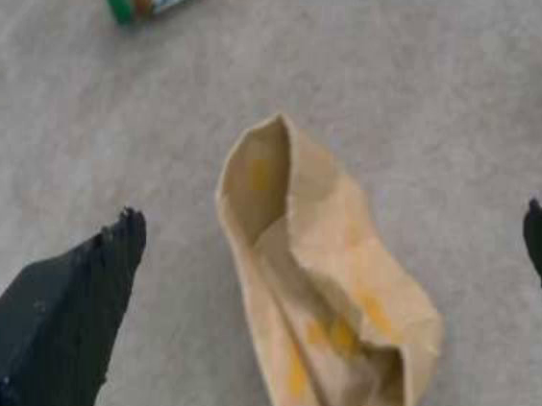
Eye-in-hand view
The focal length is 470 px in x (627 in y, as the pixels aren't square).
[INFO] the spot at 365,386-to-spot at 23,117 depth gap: 6.5 inches
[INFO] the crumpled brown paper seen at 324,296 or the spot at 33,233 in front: The crumpled brown paper seen at 324,296
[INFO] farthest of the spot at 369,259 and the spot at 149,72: The spot at 149,72
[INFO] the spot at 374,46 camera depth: 16.8 inches
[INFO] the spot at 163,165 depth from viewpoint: 16.3 inches
